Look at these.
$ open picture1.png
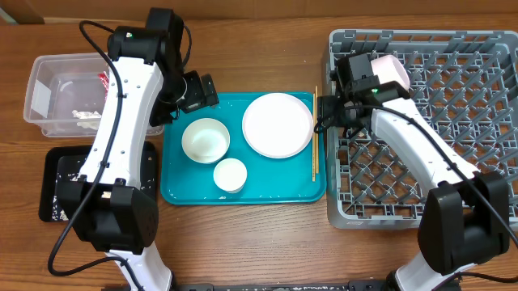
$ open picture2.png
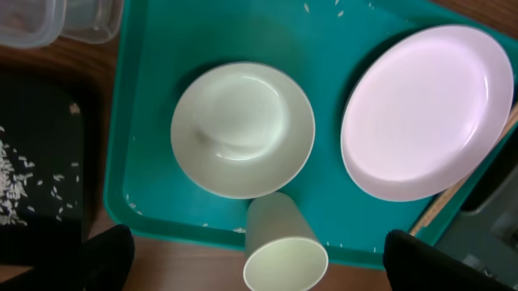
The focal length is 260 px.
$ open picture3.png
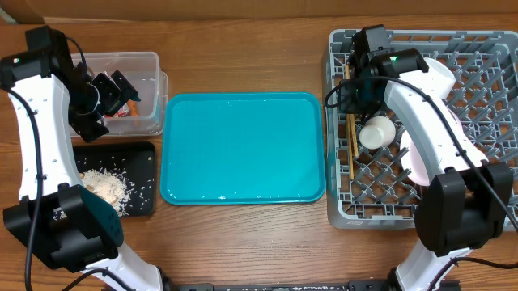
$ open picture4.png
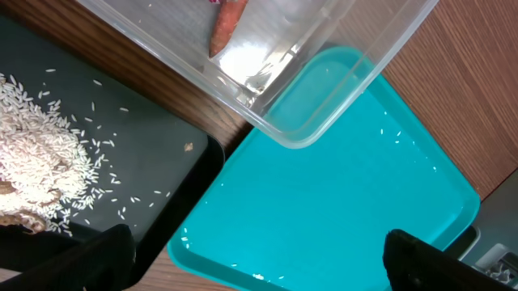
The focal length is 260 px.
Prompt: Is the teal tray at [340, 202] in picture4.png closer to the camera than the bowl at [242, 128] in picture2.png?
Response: No

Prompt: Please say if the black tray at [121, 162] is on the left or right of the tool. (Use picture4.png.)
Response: left

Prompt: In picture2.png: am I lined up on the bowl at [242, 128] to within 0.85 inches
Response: No

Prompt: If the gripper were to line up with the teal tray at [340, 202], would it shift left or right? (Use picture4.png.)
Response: right

